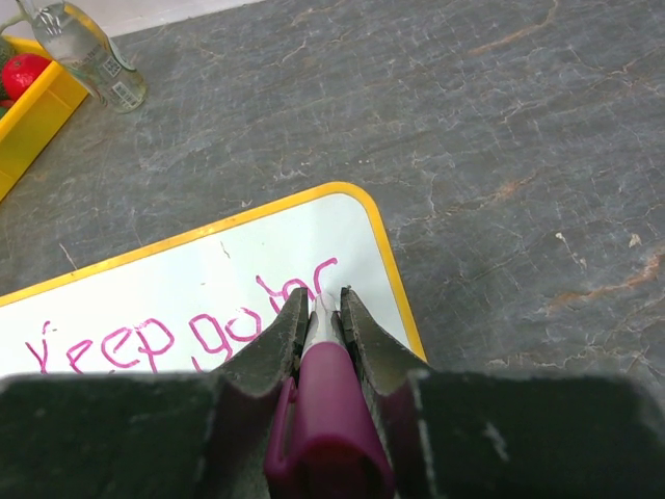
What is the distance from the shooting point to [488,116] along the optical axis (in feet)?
1.214

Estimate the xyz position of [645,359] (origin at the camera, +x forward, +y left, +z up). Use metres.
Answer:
(0.258, -0.202, -0.070)

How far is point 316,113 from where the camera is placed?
43.8cm

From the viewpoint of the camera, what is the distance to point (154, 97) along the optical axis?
541mm

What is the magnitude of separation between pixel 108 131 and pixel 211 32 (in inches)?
7.77

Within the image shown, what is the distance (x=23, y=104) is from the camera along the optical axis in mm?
516

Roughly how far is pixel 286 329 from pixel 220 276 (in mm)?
123

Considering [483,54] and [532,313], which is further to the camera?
[483,54]

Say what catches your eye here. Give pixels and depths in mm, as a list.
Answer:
- magenta marker [330, 411]: 70 mm
- whiteboard [208, 281]: 220 mm

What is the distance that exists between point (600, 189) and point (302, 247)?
24.9 centimetres

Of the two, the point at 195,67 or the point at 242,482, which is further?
the point at 195,67

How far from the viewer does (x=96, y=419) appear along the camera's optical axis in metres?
0.032

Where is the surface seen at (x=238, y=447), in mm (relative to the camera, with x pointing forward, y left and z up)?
(47, 11, -23)

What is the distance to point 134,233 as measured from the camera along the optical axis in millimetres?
446

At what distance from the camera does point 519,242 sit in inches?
12.32

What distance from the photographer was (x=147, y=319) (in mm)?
230

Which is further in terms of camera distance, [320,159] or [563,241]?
[320,159]

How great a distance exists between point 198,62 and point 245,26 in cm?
8.1
